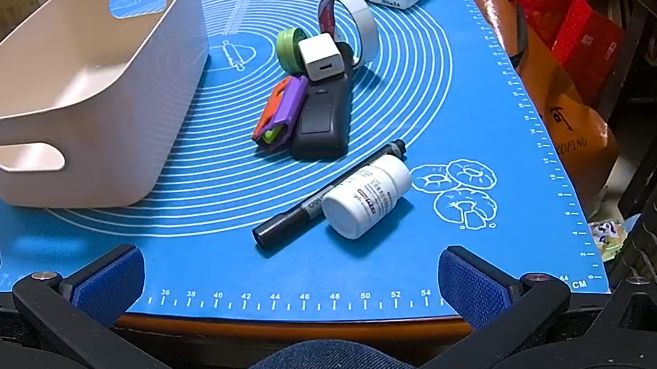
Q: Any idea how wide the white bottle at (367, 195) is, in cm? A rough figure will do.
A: 4 cm or so.
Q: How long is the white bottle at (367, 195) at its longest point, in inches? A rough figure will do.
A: 3 in, roughly.
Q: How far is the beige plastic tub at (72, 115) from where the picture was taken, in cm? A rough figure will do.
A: Roughly 30 cm.
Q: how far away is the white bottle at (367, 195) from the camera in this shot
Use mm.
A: 310 mm from the camera.
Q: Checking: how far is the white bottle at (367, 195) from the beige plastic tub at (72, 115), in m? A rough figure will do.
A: The distance is about 0.21 m.
